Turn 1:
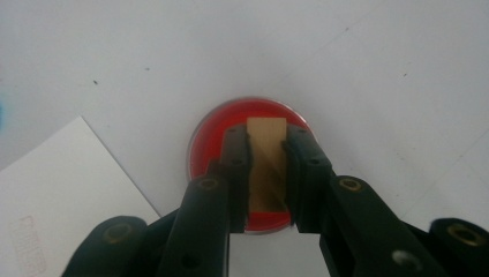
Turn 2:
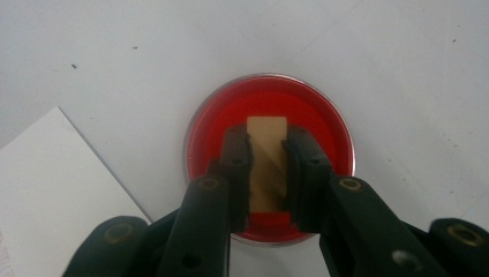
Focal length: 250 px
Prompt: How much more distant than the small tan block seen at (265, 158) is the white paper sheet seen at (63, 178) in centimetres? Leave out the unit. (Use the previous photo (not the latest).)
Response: 5.2

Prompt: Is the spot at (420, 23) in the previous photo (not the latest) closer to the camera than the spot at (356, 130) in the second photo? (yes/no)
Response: No.

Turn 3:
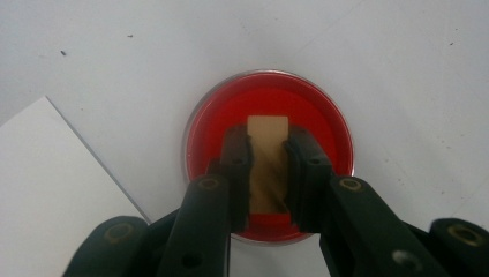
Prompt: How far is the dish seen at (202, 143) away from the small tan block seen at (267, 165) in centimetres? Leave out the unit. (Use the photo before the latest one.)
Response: 3.7

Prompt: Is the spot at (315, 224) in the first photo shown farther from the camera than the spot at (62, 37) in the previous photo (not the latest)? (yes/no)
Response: No.

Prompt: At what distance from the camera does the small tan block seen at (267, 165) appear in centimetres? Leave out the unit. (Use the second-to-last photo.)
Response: 9.2

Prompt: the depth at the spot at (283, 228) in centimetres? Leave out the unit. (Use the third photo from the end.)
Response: 14.3

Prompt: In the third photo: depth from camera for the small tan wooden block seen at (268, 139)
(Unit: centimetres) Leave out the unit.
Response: 9.2

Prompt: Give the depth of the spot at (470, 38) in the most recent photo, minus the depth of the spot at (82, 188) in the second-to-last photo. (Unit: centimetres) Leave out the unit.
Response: 2.7

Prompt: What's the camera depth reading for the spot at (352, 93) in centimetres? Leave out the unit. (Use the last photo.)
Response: 13.5

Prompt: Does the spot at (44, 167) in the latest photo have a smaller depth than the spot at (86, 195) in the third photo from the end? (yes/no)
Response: Yes.

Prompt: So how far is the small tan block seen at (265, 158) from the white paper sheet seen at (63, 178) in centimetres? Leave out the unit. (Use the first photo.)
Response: 12.6

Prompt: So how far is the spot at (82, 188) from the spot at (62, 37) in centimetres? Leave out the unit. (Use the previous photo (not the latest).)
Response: 8.2

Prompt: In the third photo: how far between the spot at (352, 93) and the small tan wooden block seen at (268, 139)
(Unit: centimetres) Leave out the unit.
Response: 7.1

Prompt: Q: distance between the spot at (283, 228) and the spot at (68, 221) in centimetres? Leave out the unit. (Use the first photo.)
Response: 12.2

